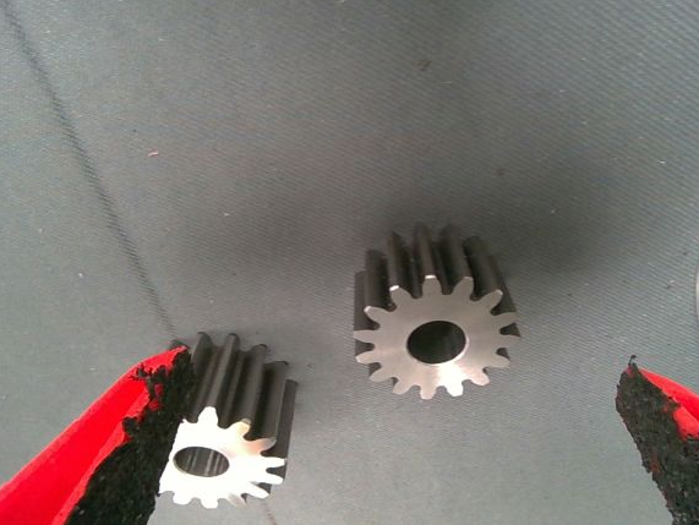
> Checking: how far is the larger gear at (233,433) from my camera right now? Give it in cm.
14
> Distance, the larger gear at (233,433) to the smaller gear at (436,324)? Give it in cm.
7
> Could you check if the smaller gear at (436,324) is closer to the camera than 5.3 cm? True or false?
false
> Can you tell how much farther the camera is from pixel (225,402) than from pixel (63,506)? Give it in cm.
8
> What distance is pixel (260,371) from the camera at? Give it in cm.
15
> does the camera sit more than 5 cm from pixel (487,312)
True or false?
true
